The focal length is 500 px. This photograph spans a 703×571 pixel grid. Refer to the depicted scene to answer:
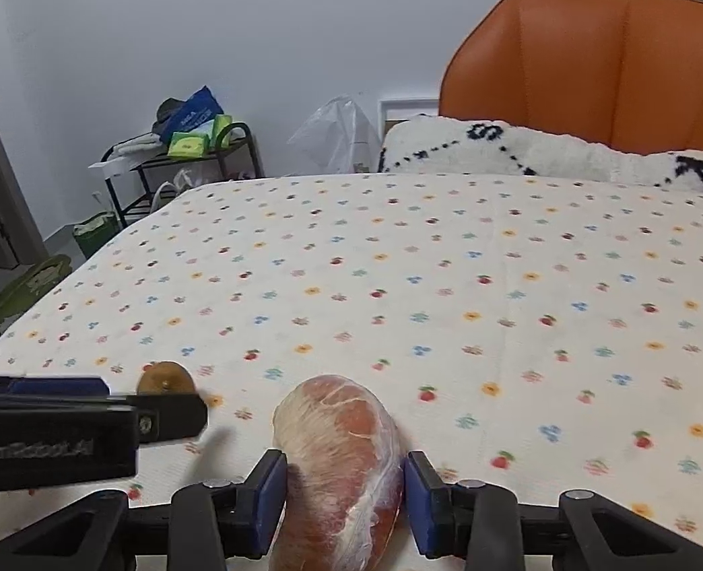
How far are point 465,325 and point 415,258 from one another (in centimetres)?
6.9

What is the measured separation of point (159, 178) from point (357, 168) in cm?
99.5

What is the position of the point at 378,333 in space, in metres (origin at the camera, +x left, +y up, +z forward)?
(-0.013, -0.023, 0.236)

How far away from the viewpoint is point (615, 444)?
0.16m

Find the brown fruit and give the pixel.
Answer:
[163, 379]

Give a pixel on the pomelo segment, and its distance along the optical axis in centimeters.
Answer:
(341,477), 12.6 centimeters

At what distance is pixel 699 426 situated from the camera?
15.4 cm

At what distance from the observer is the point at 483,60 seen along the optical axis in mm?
655

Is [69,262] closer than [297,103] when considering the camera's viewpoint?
No

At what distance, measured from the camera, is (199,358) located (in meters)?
0.24

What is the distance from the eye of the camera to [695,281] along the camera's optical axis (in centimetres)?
23.0

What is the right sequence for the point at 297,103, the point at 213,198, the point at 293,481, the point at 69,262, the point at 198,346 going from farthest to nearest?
the point at 69,262, the point at 297,103, the point at 213,198, the point at 198,346, the point at 293,481

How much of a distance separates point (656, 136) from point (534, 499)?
1.935 ft

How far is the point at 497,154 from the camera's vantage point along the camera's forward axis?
60.1 centimetres

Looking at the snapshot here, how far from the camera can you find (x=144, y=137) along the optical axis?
174.2cm

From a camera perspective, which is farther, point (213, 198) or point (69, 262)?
point (69, 262)

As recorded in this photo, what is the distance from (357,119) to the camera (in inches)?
57.71

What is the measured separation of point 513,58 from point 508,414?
62.1 centimetres

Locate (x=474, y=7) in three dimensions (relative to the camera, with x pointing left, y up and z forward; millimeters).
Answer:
(-366, 850, 1325)

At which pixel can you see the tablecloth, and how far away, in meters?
[469,275], 0.266 meters
